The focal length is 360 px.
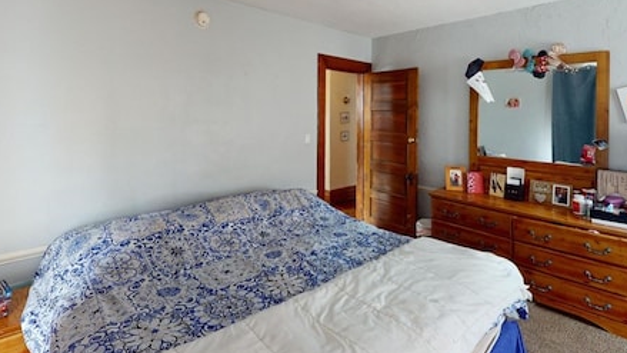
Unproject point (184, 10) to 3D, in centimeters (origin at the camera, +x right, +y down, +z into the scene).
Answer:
(-95, -123, 254)

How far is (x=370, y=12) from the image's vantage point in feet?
10.1

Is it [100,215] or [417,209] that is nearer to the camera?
[100,215]

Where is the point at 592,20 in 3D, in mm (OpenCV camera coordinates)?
(2146, -1205, 2662)

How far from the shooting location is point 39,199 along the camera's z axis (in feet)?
6.85

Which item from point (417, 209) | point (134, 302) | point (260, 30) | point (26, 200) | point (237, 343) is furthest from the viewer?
point (417, 209)

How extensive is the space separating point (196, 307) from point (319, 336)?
1.98ft

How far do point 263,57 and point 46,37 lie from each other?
1558mm

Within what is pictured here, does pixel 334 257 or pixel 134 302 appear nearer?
pixel 134 302

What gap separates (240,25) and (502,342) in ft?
9.08

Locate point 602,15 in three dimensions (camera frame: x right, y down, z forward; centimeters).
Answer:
(218, -122, 261)

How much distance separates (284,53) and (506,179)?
7.57 ft

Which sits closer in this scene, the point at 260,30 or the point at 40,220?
the point at 40,220

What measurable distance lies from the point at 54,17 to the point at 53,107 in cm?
53

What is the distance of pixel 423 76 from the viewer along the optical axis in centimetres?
374

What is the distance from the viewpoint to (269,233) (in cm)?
248

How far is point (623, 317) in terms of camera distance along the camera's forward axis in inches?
94.6

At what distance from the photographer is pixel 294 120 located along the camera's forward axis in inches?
134

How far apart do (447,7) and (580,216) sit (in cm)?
196

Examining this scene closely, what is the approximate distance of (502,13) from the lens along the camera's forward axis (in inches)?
122

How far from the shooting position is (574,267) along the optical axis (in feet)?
8.40

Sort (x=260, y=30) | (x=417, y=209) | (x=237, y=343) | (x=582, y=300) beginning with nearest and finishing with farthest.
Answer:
(x=237, y=343)
(x=582, y=300)
(x=260, y=30)
(x=417, y=209)

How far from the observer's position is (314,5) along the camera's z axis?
2885 millimetres
